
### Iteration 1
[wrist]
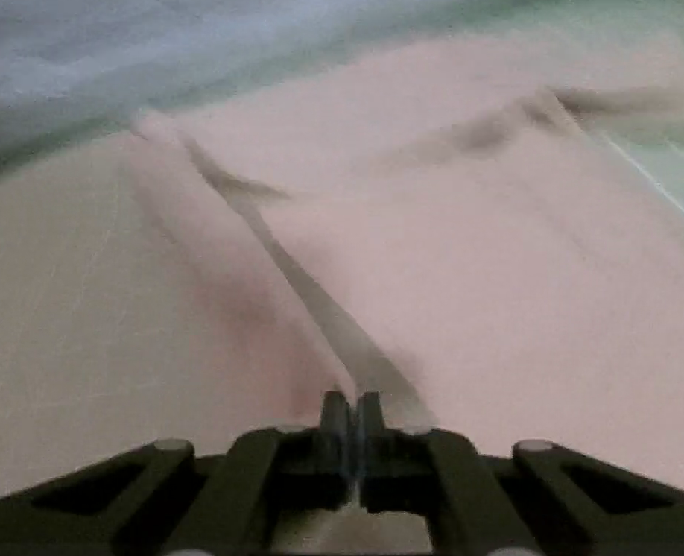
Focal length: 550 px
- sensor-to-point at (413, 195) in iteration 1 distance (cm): 33.4

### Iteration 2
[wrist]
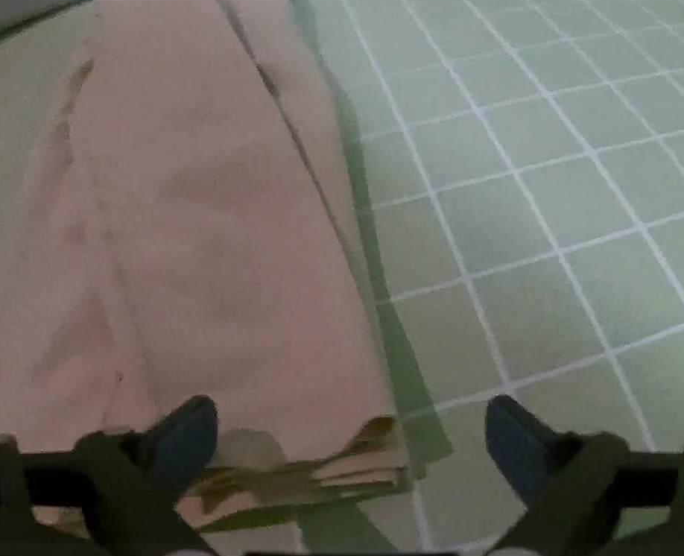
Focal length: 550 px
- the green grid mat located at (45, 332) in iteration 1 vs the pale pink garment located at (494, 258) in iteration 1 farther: green grid mat
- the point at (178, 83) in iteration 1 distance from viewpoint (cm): 49.6
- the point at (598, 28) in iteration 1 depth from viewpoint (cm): 48.1
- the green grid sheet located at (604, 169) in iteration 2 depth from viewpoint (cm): 22.3
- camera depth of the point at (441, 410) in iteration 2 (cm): 17.7
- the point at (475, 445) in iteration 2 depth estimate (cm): 16.8
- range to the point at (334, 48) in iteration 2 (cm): 31.1
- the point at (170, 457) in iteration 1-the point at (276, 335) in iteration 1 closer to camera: point at (170, 457) in iteration 1
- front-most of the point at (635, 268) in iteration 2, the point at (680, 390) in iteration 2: point at (680, 390) in iteration 2
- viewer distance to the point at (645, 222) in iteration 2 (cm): 20.3
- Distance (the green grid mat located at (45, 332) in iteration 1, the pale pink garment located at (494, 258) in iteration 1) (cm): 28.6
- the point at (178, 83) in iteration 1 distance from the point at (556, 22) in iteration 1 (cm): 39.4
